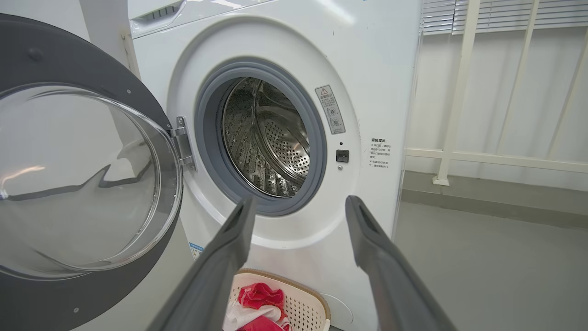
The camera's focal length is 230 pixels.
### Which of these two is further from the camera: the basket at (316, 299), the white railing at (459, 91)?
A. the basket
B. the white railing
B. the white railing

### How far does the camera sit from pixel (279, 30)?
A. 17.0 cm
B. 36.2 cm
B. 36.2 cm

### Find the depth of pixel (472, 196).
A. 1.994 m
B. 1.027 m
B. 1.027 m

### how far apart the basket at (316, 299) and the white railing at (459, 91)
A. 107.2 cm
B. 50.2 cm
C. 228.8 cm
A. 107.2 cm

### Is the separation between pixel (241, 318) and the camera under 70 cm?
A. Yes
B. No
A. Yes

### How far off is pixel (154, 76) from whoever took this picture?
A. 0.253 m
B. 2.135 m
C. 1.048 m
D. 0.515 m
D. 0.515 m

